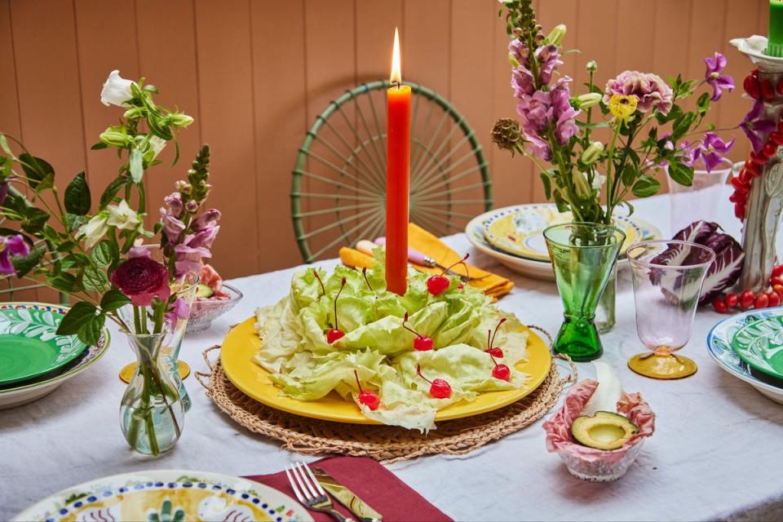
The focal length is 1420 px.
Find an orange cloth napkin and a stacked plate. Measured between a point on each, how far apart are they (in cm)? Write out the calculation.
Orange cloth napkin: at (441, 257), depth: about 186.9 cm
Stacked plate: at (528, 236), depth: about 191.5 cm
Difference in the image plane: about 12.3 cm
Depth difference = 191.5 - 186.9 = 4.6 cm
Straight-line distance = sqrt(difference in the image plane^2 + depth difference^2) = sqrt(12.3^2 + 4.6^2) = 13.1 cm
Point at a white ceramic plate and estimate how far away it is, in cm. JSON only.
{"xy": [533, 264], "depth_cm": 180.3}
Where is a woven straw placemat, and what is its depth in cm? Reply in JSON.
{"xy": [378, 436], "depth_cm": 140.6}
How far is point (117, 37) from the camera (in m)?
2.497
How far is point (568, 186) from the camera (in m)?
1.575
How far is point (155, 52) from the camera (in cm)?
254.6
